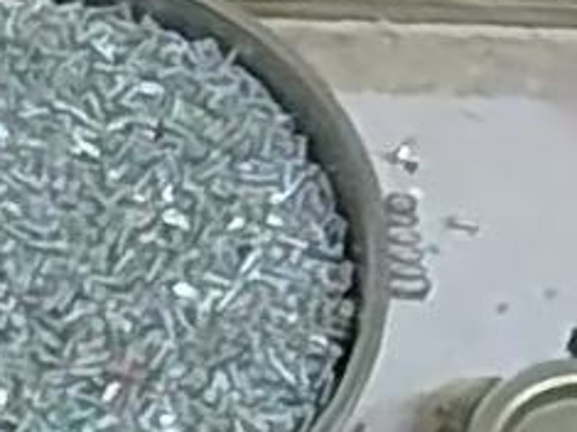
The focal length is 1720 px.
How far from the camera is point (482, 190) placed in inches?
14.82

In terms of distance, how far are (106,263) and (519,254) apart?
88mm

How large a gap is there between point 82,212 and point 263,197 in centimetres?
3.7

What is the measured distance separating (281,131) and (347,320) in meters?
0.045

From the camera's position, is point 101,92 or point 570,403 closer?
point 570,403

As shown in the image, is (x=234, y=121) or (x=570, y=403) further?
(x=234, y=121)

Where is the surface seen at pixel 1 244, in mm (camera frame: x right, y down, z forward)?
(-58, 6, 342)

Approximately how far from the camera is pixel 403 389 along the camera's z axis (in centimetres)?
34.8

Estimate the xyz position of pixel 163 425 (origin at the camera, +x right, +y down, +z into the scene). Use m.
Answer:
(-0.023, 0.039, 0.323)

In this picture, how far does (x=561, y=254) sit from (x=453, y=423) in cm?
5.7

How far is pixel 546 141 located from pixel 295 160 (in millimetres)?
63

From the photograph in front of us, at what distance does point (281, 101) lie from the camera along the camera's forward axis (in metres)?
0.362

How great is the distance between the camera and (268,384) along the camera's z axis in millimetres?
329

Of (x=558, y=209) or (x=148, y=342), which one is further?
(x=558, y=209)

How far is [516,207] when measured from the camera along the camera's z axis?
376mm

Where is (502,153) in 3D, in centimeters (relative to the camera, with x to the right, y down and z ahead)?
(4.7, -1.4, 38.3)

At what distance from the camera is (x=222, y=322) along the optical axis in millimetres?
336

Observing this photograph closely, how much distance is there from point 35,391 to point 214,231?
0.048 m

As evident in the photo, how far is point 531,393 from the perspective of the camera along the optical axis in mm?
309

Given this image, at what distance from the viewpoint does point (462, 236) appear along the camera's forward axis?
1.215 feet

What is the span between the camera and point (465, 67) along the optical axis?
394 mm
